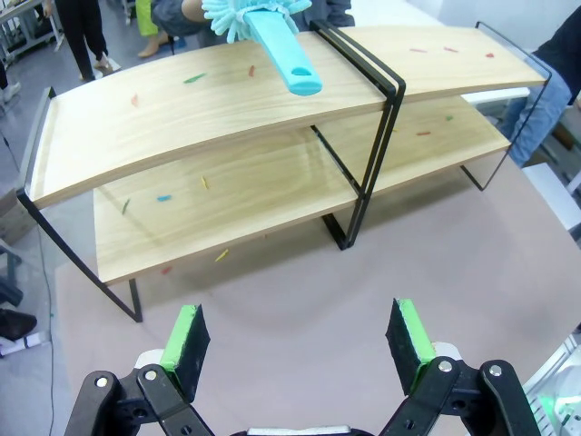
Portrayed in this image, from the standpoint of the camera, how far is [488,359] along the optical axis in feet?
1.65

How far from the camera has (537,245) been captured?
0.64 meters

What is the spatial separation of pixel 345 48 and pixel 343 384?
499 millimetres

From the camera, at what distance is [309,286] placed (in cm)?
58.2

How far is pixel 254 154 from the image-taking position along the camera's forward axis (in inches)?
21.13

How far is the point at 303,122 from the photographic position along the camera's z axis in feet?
1.06

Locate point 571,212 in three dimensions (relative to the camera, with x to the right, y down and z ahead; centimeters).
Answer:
(145.6, -5.7, 126.5)

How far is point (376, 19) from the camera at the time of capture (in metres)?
1.24

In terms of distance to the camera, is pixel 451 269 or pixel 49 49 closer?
pixel 451 269

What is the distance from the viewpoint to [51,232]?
0.29 meters

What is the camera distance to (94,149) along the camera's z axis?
288 millimetres

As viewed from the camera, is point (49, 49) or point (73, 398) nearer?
point (73, 398)

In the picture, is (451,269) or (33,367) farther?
(33,367)

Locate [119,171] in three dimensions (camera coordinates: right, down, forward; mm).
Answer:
(-161, -49, 278)

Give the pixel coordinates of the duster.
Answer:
(282, 54)

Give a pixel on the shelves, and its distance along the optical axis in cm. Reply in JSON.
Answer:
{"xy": [182, 119], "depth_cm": 31.1}

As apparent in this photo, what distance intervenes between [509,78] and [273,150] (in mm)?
421

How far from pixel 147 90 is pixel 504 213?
30.96 inches

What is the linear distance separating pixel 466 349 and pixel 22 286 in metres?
1.97
